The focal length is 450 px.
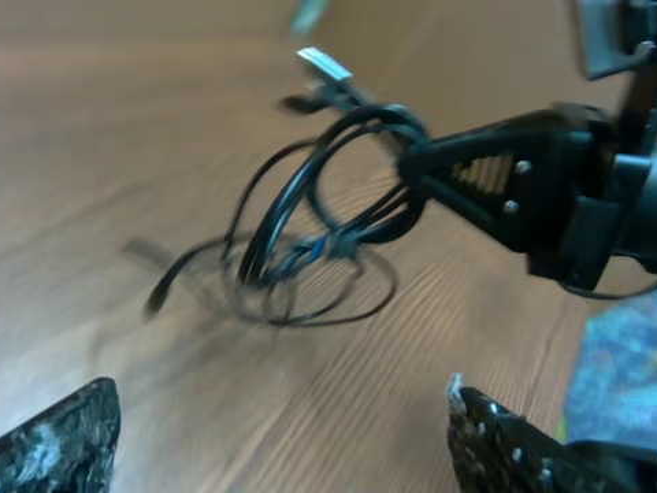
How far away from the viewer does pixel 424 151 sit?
0.795ft

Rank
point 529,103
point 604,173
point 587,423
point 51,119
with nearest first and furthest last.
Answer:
point 604,173 → point 51,119 → point 529,103 → point 587,423

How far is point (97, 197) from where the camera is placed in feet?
1.444

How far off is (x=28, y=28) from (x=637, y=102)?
62.9cm

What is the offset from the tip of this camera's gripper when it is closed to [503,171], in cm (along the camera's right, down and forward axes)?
(9.6, -7.1, 13.5)

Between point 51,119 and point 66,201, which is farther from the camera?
point 51,119

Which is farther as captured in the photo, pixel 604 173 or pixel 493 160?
pixel 493 160

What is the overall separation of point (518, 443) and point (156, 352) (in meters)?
0.360

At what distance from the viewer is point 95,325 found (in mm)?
363

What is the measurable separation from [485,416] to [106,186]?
46.4 cm

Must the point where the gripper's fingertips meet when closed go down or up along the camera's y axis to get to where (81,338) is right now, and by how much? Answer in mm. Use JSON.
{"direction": "down", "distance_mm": 43}

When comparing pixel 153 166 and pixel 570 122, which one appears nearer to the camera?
pixel 570 122

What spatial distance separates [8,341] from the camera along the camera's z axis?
321 millimetres

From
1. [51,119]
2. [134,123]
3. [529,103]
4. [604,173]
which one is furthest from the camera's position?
[529,103]

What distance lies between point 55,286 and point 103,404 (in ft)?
1.116

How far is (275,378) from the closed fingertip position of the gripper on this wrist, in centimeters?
34.8

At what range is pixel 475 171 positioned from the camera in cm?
23.7

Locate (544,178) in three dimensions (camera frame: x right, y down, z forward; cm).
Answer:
(10.2, -3.2, 22.0)

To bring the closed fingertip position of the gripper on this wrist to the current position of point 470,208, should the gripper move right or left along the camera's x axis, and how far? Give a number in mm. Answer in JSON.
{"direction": "right", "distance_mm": 84}

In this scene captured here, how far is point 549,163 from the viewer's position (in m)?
0.216

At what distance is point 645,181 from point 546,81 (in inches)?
26.09

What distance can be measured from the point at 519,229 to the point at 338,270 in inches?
13.54

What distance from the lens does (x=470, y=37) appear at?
2.633ft

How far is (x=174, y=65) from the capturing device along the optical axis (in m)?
0.648

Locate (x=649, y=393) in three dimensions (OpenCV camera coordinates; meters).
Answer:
(0.604, 0.279, 0.886)

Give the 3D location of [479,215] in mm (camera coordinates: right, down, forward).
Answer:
(79, -16, 242)

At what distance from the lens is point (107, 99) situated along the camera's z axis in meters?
0.532
